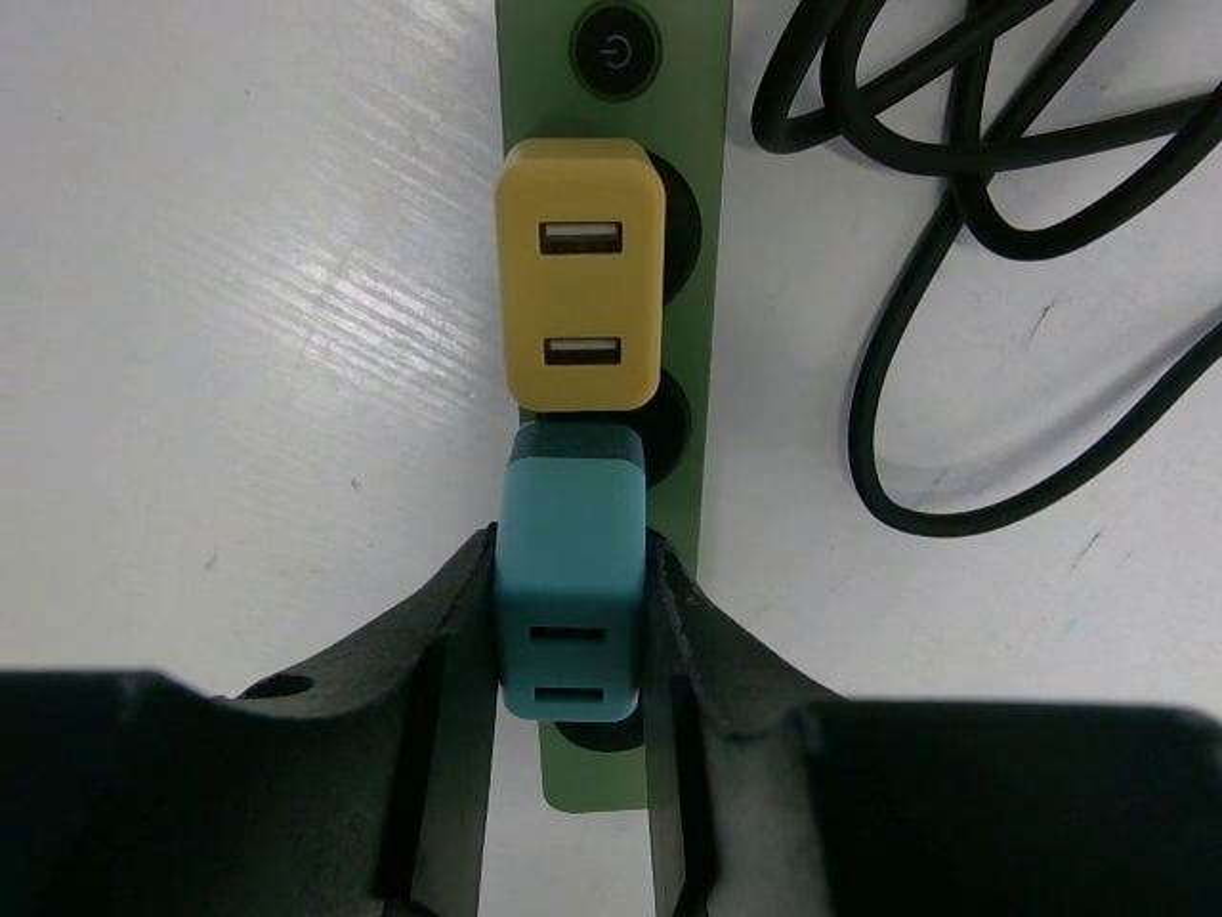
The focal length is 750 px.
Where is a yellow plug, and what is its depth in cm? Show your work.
Position in the image: (579, 201)
Opposite edges: (501, 276), (661, 276)
Apparent span = 661 − 501 = 160 px
Actual span ≈ 2.5 cm
Distance = focal length × actual span ÷ apparent span = 750 × 2.5 ÷ 160 = 11.7 cm
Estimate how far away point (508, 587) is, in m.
0.124
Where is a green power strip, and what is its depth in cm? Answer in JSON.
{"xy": [638, 71], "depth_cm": 14.5}
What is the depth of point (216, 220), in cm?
17.8
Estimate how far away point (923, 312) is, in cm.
20.3
